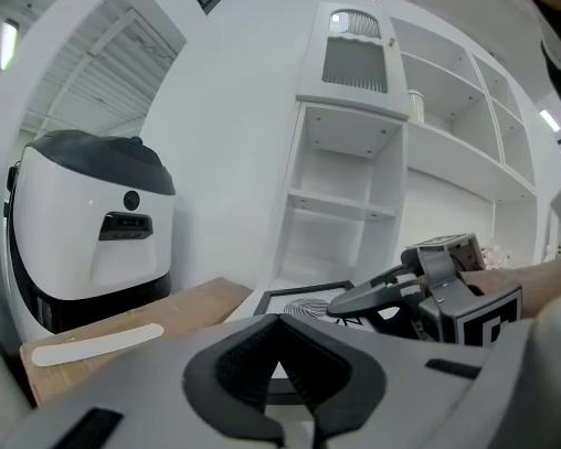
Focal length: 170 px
[request] how far is it the point at column 397, row 157 to the point at column 395, row 138
Use centimeters. Roughly is fine. Just the number.
[reply] 6
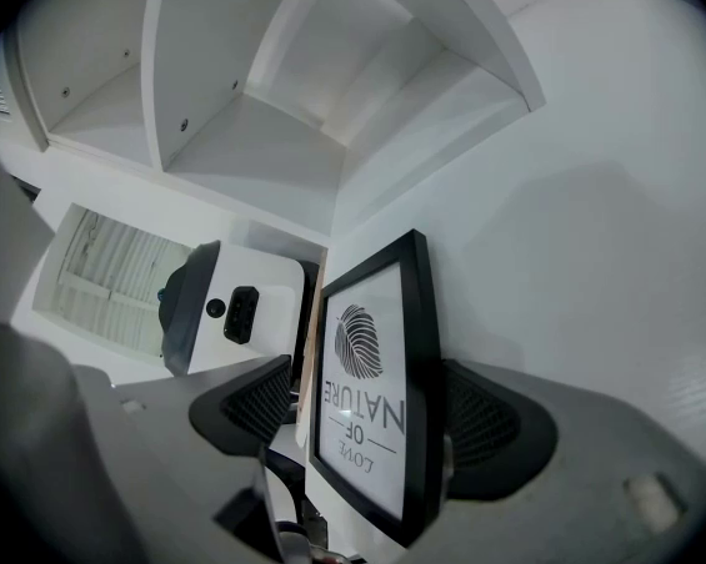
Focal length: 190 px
[request] how far is it the point at column 258, row 315 to the point at column 216, row 366
Use centimeters. Roughly is fine. Just the number.
[reply] 19
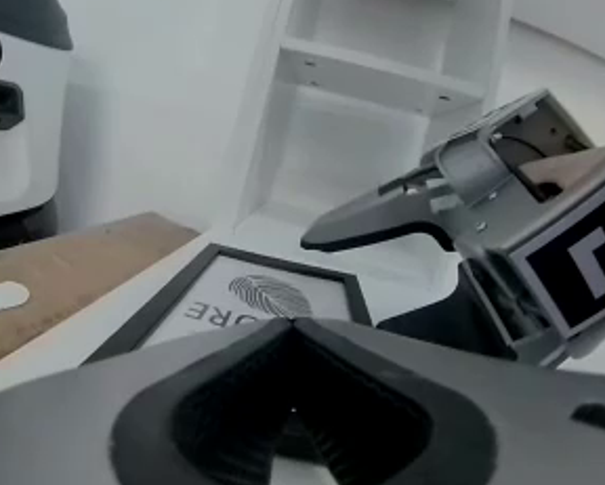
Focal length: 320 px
[request] how far is it the point at column 492, row 198 to the point at column 374, row 43
Use centimeters. Roughly is fine. Just the number.
[reply] 54
